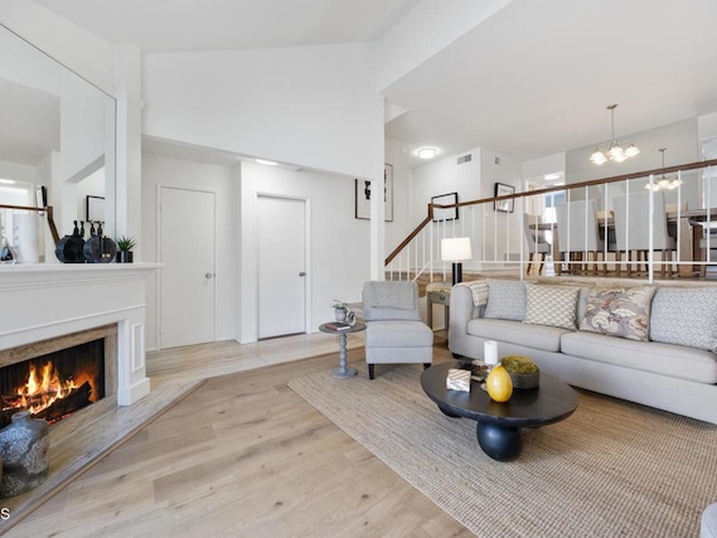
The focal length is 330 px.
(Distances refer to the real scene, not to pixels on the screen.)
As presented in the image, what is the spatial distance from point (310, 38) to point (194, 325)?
148 inches

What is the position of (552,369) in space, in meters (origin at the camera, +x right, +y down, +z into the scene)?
(1.69, 0.88, 2.89)

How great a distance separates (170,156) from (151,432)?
329 cm

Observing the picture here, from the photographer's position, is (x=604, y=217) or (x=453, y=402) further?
(x=604, y=217)

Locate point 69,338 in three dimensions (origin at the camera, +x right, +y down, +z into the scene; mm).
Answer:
(-1930, 463, 2225)

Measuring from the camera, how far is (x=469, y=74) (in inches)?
150

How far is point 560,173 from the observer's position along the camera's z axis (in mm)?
6682

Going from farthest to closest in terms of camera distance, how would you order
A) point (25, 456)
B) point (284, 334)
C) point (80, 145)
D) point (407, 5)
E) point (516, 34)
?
point (284, 334)
point (407, 5)
point (516, 34)
point (80, 145)
point (25, 456)

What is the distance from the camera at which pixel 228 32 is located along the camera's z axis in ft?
9.88

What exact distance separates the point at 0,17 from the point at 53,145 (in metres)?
0.67

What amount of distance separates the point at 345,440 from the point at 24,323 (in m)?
1.97

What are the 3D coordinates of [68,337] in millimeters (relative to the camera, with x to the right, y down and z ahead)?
(-1934, 454, 2219)

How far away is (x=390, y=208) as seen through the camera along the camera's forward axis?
239 inches

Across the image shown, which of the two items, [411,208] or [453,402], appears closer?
[453,402]

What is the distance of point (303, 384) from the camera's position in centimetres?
303

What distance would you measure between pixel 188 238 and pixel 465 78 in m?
3.95

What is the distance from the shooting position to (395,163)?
607 cm

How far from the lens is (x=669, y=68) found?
3.68m

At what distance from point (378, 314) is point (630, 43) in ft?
12.0

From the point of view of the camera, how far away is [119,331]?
2.61 meters

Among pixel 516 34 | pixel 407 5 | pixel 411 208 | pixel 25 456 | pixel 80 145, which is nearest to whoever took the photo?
pixel 25 456

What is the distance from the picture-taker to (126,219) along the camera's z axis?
2.68m
